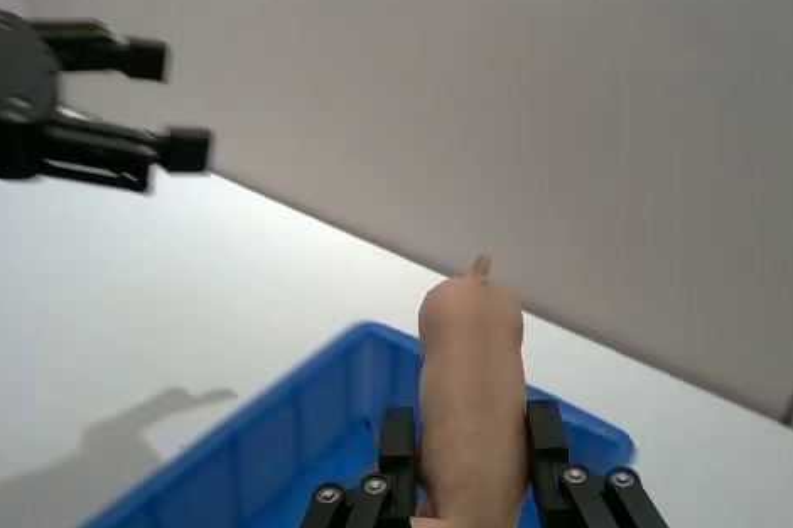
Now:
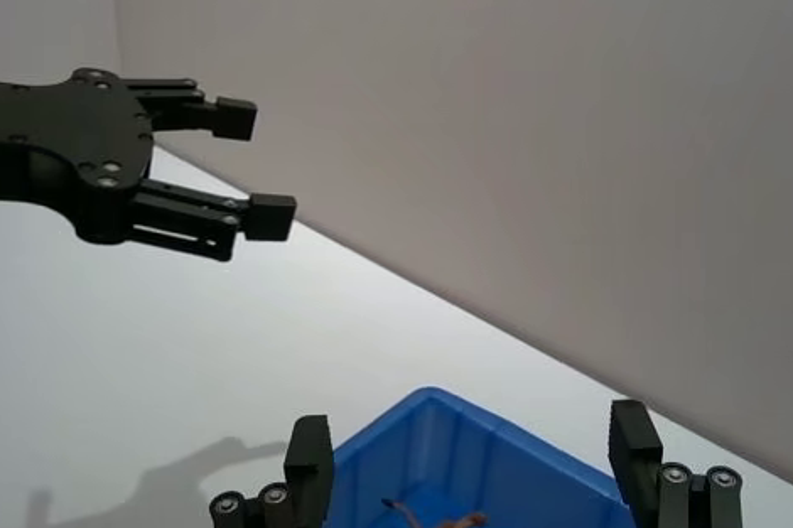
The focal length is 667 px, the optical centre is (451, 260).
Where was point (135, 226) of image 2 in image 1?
[49, 162]
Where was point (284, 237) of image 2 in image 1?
[200, 167]
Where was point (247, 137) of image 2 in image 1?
[159, 77]
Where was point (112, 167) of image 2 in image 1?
[17, 101]
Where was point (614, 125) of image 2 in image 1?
[535, 61]
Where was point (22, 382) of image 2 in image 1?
out of view
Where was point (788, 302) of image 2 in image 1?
[704, 223]
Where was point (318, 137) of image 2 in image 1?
[244, 89]
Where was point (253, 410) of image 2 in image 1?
[195, 360]
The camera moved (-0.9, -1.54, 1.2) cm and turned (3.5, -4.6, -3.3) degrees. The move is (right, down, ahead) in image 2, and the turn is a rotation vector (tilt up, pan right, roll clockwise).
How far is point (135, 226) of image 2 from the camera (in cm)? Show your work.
Same point in image 1: (49, 162)
Lens distortion: small
With the camera's turn undone = (49, 162) rotated by (-3.5, 4.6, 3.3) degrees = (126, 186)
Disparity in y = 186 - 226 = -40 px
Pixels from centre = 186 - 260 = -74 px
Depth = (focal length × move down - pixels from centre × move ahead) / disparity = (667 × (-1.54) - (-74) × 1.2) / (-40) = (-1027.18 - (-88.8)) / (-40) = -938.38 / (-40) = 23.5 cm
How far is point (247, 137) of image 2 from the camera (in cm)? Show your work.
Same point in image 1: (159, 77)
Lens distortion: small
With the camera's turn undone = (159, 77) rotated by (-3.5, 4.6, 3.3) degrees = (234, 111)
Disparity in y = 111 - 137 = -26 px
Pixels from centre = 111 - 260 = -149 px
Depth = (focal length × move down - pixels from centre × move ahead) / disparity = (667 × (-1.54) - (-149) × 1.2) / (-26) = (-1027.18 - (-178.8)) / (-26) = -848.38 / (-26) = 32.6 cm
